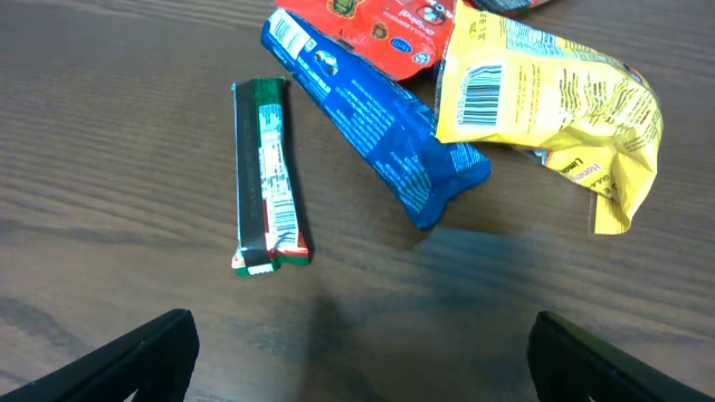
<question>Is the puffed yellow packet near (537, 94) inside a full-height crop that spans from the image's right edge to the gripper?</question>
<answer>Yes</answer>
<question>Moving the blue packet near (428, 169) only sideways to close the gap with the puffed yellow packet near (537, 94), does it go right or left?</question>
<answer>Right</answer>
